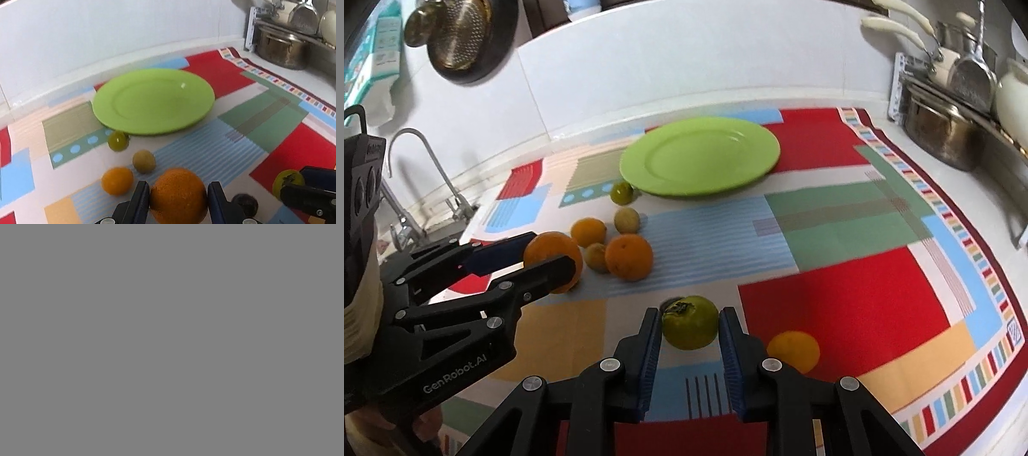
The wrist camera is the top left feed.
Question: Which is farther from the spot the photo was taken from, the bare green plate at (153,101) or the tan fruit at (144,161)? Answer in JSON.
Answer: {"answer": "bare green plate"}

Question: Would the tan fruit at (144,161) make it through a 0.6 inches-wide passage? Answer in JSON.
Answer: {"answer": false}

